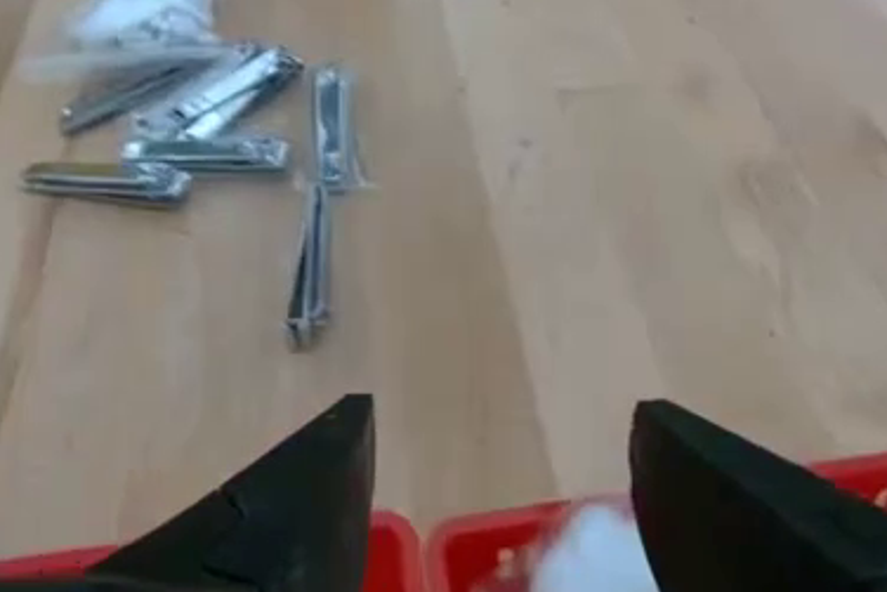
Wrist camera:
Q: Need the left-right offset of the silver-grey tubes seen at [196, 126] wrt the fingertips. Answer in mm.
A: Left by 119 mm
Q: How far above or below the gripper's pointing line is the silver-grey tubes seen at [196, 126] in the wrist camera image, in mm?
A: Up by 3 mm
